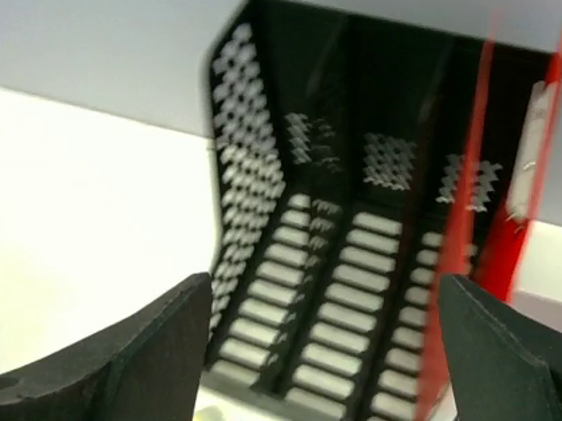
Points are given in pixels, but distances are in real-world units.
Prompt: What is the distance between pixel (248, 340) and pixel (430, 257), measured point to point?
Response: 21.4 centimetres

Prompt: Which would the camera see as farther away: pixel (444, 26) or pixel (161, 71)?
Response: Pixel (161, 71)

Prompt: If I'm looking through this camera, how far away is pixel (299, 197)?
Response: 63.1 centimetres

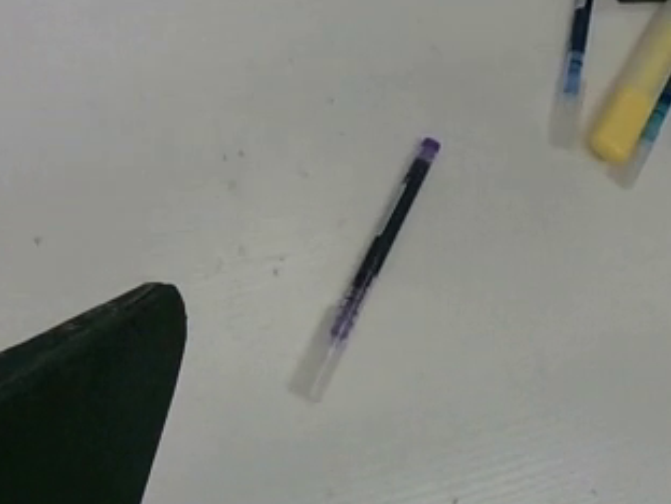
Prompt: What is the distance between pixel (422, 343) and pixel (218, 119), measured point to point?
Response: 14.4 centimetres

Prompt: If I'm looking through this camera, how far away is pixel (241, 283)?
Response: 39.5 centimetres

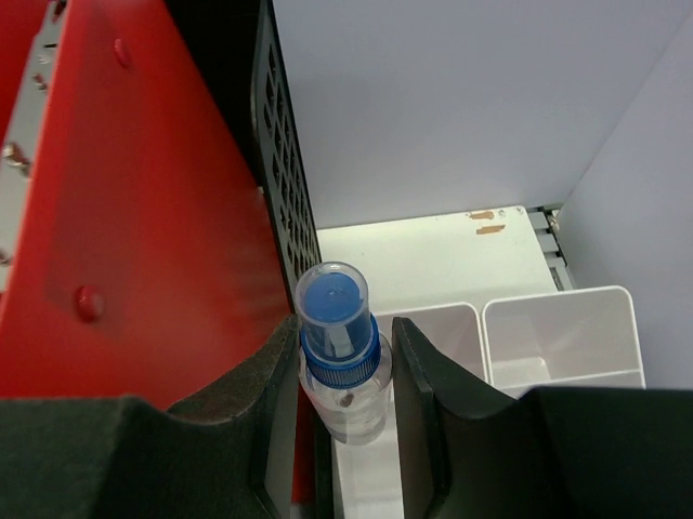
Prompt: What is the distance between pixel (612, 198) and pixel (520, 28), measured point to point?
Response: 19.5 centimetres

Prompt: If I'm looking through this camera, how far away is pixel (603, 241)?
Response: 41.1 centimetres

